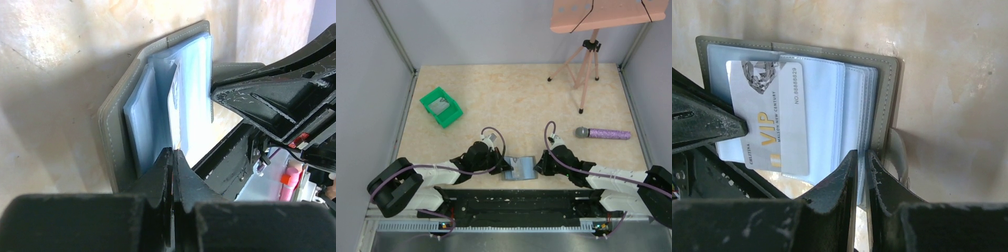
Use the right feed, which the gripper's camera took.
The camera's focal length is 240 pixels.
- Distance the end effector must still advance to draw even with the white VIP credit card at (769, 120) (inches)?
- 1.2 in
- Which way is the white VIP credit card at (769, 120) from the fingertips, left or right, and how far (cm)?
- 6.7 cm left
